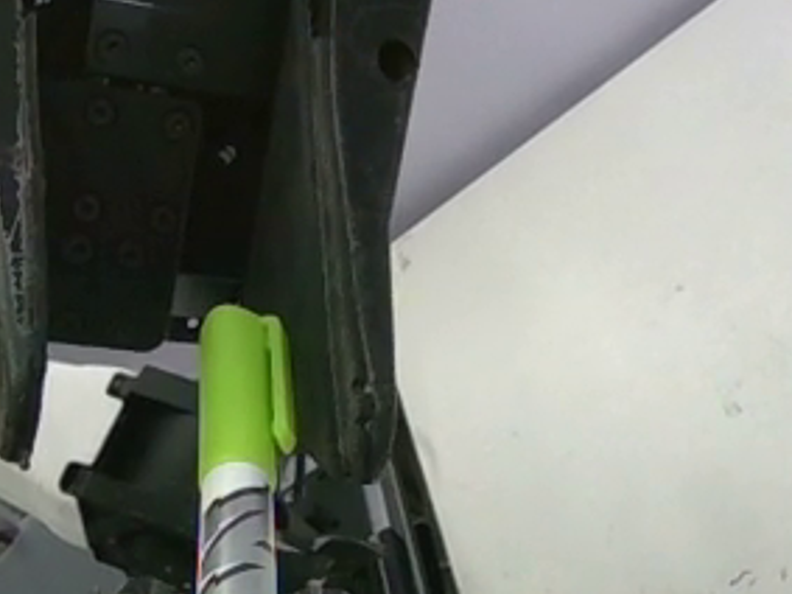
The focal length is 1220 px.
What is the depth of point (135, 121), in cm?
22.7
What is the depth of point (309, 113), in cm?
20.5
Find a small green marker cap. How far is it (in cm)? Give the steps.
Position in the image: (247, 385)
Edges: (200, 390), (289, 390)
Apparent size = 289 - 200 = 89 px
Actual size ≈ 1.4 cm
Distance from the camera = focal length · actual size / apparent size = 1220 · 1.4 / 89 = 19.2 cm
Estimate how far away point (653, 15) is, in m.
0.704
